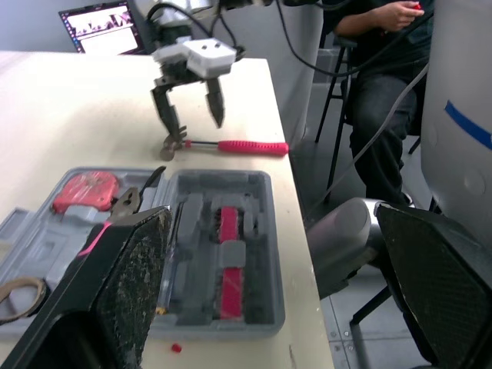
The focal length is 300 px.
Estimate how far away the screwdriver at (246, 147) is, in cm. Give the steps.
Real size ≈ 14.5 cm
Endpoints: (184, 143), (288, 150)
Apparent size = √((288 - 184)² + (150 - 143)²) = 104 px
Distance from the camera = focal length × real size / apparent size = 300 × 14.5 / 104 = 41.8 cm
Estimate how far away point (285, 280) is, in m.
0.269
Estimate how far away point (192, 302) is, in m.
0.245
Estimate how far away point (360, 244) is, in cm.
40.4
